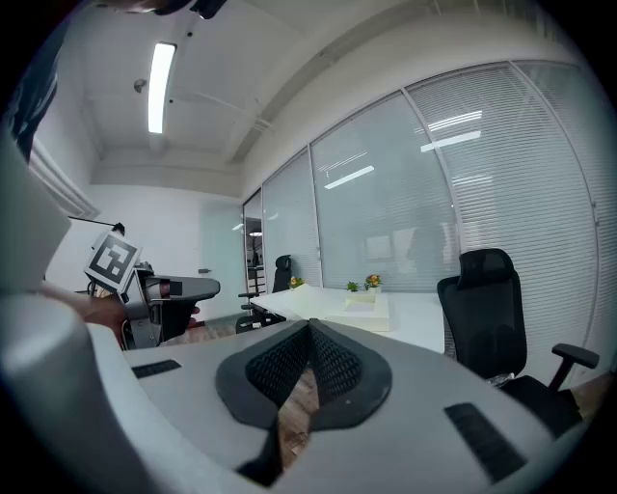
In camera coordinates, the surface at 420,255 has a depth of 77.2 centimeters.
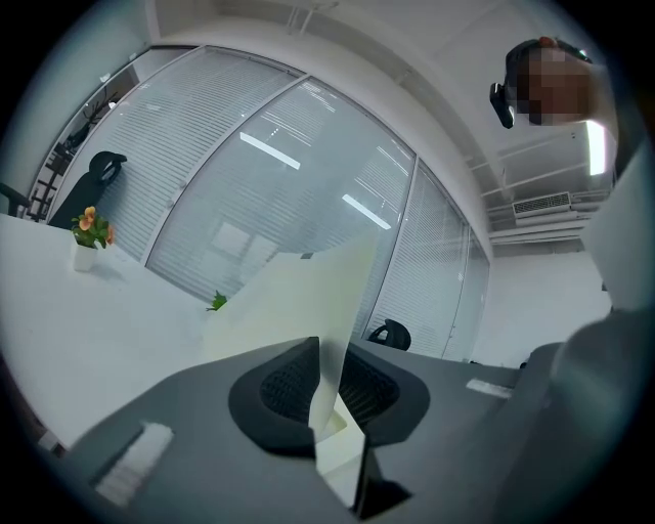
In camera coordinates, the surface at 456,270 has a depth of 117.5 centimeters.
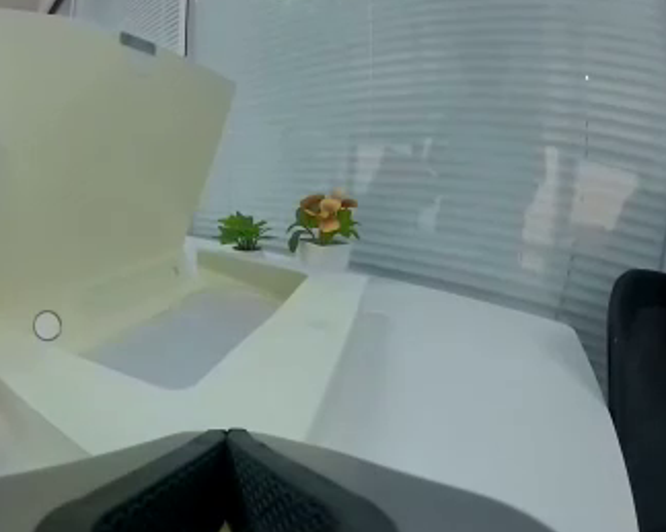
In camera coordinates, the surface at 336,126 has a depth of 60.1 centimeters.
